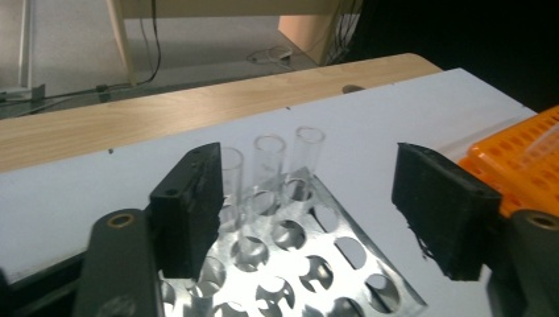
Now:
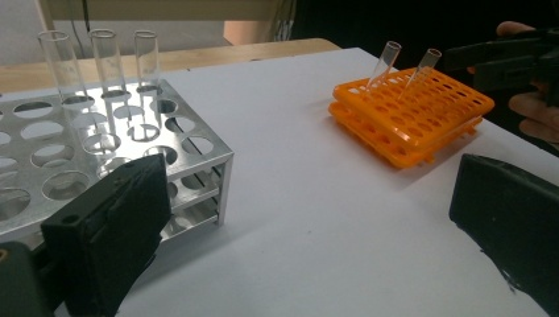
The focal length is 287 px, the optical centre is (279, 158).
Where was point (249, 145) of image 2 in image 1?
[375, 220]
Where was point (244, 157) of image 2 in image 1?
[373, 239]
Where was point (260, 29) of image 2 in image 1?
[318, 23]
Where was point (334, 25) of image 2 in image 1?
[405, 23]
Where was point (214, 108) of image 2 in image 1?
[326, 164]
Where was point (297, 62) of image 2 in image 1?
[400, 93]
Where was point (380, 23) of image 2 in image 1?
[463, 23]
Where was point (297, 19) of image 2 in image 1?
[364, 15]
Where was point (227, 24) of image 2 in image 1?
[283, 18]
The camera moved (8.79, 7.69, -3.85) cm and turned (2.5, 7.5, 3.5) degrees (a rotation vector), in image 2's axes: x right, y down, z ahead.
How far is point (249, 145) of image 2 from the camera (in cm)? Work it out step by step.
Same point in image 1: (375, 220)
Lens distortion: small
Without the rotation = (375, 220) rotated by (-2.5, -7.5, -3.5) degrees = (339, 226)
Shift in x = 339 - 249 = 90 px
Pixels from centre = 339 - 279 = 60 px
Depth = (focal length * move right - pixels from centre * move ahead) / shift = (287 * 8.79 - 60 * (-3.85)) / 90 = (2522.73 - (-231)) / 90 = 2753.73 / 90 = 30.6 cm
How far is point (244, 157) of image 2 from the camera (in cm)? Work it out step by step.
Same point in image 1: (373, 239)
Lens distortion: small
Without the rotation = (373, 239) rotated by (-2.5, -7.5, -3.5) degrees = (339, 245)
Shift in x = 339 - 244 = 95 px
Pixels from centre = 339 - 279 = 60 px
Depth = (focal length * move right - pixels from centre * move ahead) / shift = (287 * 8.79 - 60 * (-3.85)) / 95 = (2522.73 - (-231)) / 95 = 2753.73 / 95 = 29.0 cm
